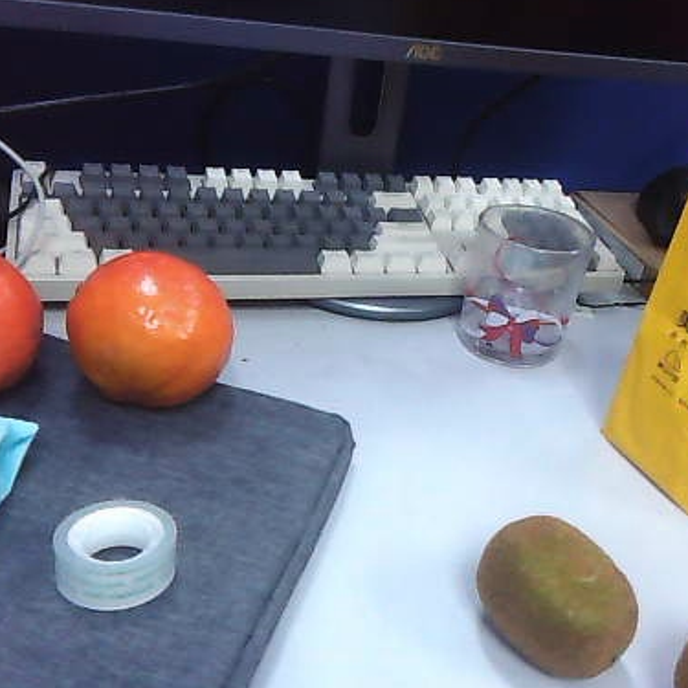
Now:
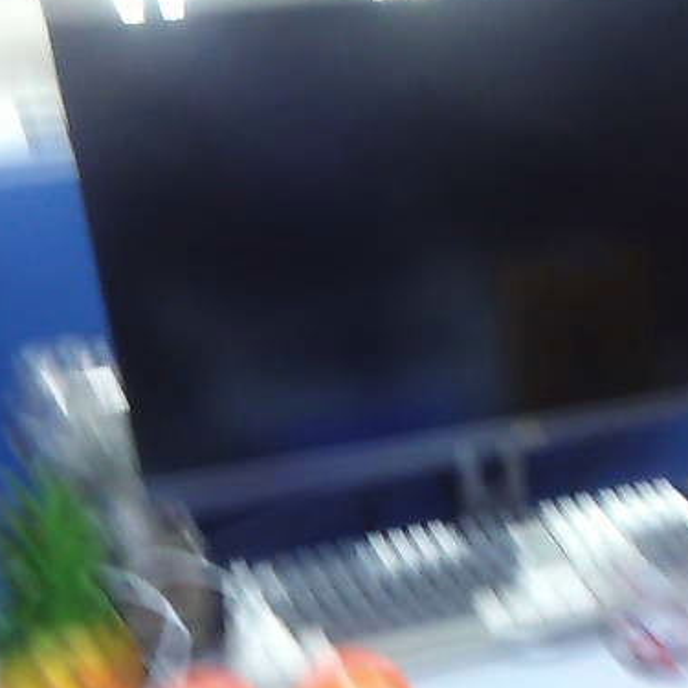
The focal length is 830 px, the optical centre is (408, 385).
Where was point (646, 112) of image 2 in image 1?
out of view
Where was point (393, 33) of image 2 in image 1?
out of view
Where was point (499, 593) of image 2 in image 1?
[348, 249]
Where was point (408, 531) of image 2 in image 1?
[251, 169]
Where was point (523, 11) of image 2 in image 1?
out of view
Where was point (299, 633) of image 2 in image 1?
[96, 243]
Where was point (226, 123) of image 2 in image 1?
out of view
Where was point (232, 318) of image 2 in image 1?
out of view
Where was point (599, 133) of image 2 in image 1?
out of view
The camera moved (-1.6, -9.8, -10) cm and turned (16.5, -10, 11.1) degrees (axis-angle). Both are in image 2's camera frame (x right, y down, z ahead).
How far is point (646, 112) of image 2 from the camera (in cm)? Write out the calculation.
In image 1: out of view, so can't triangulate
Depth by eye: about 62.2 cm
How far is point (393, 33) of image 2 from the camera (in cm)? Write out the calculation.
In image 1: out of view, so can't triangulate
Depth by eye: about 56.1 cm
